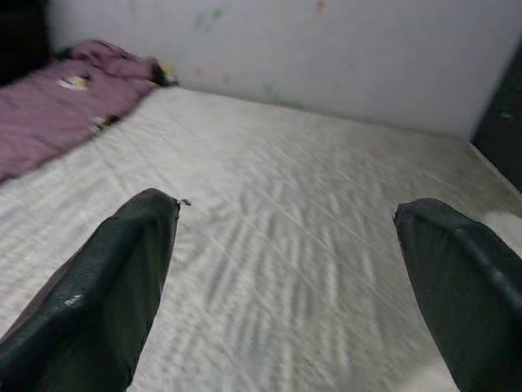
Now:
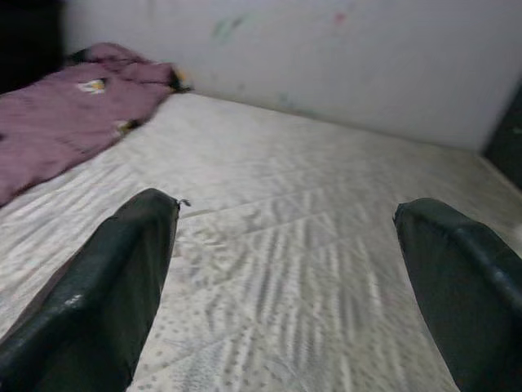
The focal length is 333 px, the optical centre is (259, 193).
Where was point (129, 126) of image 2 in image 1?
[108, 122]
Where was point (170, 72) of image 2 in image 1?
[154, 67]
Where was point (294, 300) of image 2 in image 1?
[248, 291]
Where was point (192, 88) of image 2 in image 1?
[175, 82]
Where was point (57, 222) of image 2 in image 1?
[23, 217]
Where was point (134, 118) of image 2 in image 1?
[113, 114]
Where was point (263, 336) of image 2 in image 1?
[211, 325]
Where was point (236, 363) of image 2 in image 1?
[179, 351]
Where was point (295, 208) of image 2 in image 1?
[265, 200]
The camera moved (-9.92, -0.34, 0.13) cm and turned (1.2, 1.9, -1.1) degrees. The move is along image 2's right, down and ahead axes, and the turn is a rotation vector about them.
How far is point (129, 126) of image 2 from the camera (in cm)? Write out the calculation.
Same point in image 1: (108, 122)
Lens distortion: small
With the camera's turn undone = (108, 122) rotated by (-1.2, -1.9, 1.1) degrees = (97, 125)
Shift in x = 97 - 129 = -32 px
Pixels from centre = 97 - 259 = -162 px
Depth = (focal length × move right - pixels from centre × move ahead) / shift = (333 × (-9.92) - (-162) × 0.13) / (-32) = (-3303.36 - (-21.06)) / (-32) = -3282.3 / (-32) = 102.6 cm
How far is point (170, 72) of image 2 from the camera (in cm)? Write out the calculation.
Same point in image 1: (154, 67)
Lens distortion: small
With the camera's turn undone = (154, 67) rotated by (-1.2, -1.9, 1.1) degrees = (145, 71)
Shift in x = 145 - 170 = -25 px
Pixels from centre = 145 - 259 = -114 px
Depth = (focal length × move right - pixels from centre × move ahead) / shift = (333 × (-9.92) - (-114) × 0.13) / (-25) = (-3303.36 - (-14.82)) / (-25) = -3288.54 / (-25) = 131.5 cm
